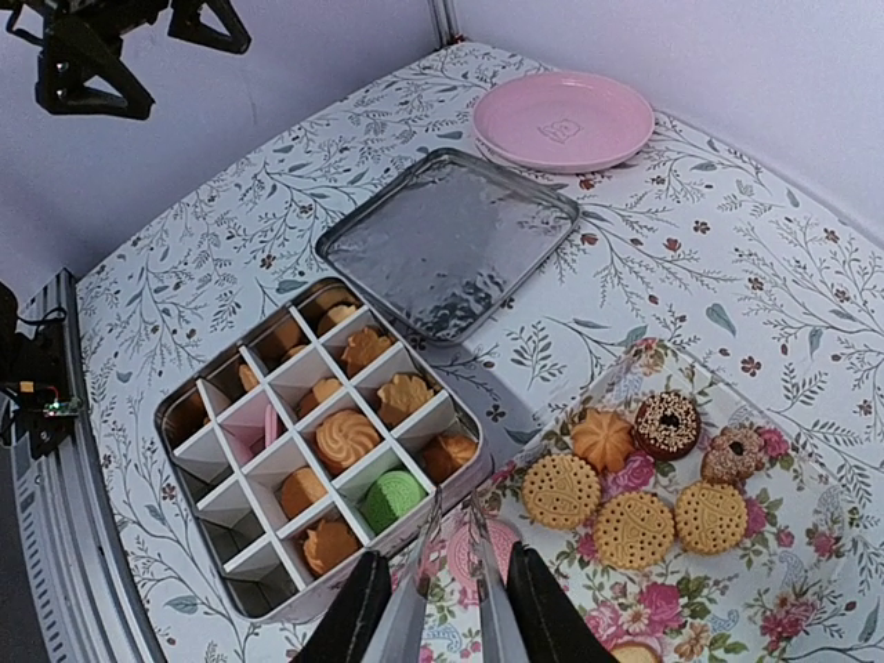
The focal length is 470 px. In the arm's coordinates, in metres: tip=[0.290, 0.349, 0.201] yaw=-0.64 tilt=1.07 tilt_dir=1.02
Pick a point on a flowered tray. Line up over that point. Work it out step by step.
Flowered tray: pixel (738, 604)
Where the gripper would land: (506, 599)
Gap right in the image ≈ 0.140 m
Gap up in the image ≈ -0.028 m
Image right, in the arm's axes = (cos(yaw), sin(yaw)) = (cos(-0.64), sin(-0.64)) = (0.802, -0.597)
Image up, in the arm's axes = (-sin(yaw), cos(yaw)) = (0.597, 0.802)
Move = gap right × image right + gap up × image up = 0.140 × (0.802, -0.597) + (-0.028) × (0.597, 0.802) = (0.096, -0.106) m
Target = tip + move = (0.290, 0.349) + (0.096, -0.106) = (0.386, 0.243) m
Distance to move = √(0.096² + (-0.106)²) = 0.143 m
Already lined up (within 0.02 m)? 0.143 ≥ 0.02, so no
